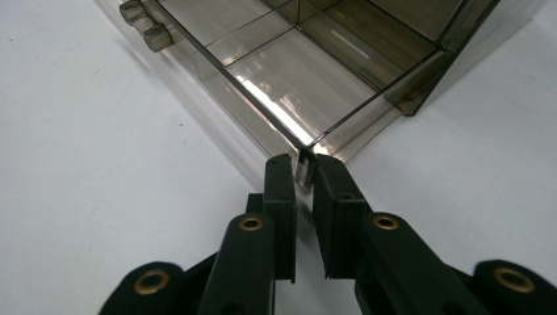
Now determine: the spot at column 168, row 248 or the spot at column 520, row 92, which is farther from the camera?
the spot at column 520, row 92
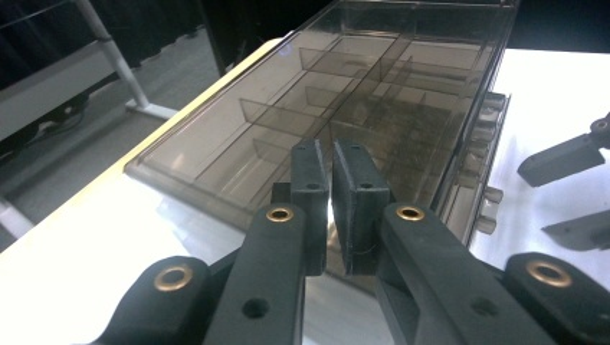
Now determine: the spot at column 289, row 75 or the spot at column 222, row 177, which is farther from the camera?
the spot at column 289, row 75
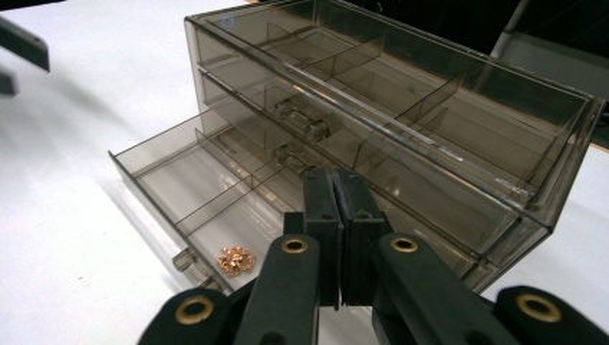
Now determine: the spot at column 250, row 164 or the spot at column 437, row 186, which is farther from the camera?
the spot at column 250, row 164
